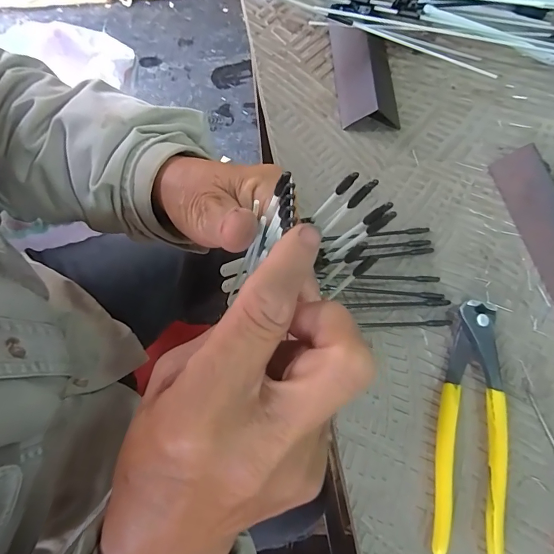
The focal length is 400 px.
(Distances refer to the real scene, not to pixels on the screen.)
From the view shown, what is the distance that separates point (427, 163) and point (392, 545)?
282 millimetres

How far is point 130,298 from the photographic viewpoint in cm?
48.0

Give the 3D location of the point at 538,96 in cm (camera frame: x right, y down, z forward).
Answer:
(24.0, -16.5, 35.2)

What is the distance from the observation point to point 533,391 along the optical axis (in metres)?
0.276

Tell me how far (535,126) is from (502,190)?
0.262ft

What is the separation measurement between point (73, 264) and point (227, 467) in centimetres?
44.8

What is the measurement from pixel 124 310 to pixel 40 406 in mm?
242

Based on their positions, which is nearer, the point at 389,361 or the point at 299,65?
the point at 389,361

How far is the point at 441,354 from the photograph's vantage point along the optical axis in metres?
0.282

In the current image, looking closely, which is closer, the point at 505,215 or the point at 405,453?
the point at 405,453

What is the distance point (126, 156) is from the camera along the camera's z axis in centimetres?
23.9

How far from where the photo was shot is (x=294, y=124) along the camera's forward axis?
0.335 m

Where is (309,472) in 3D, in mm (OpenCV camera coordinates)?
(11, 66, 133)

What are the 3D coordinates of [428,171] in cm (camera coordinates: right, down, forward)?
(12.7, -8.8, 32.5)

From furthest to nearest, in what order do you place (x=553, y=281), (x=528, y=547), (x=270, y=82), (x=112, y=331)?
(x=112, y=331)
(x=270, y=82)
(x=553, y=281)
(x=528, y=547)

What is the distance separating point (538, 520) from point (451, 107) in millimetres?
327

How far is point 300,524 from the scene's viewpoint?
482 mm

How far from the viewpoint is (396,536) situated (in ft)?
0.816

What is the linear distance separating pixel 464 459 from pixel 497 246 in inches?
6.39

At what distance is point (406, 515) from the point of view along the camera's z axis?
25.2cm

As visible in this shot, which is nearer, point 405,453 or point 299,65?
point 405,453

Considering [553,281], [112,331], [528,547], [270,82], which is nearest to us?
[528,547]

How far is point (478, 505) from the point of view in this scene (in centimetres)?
25.3
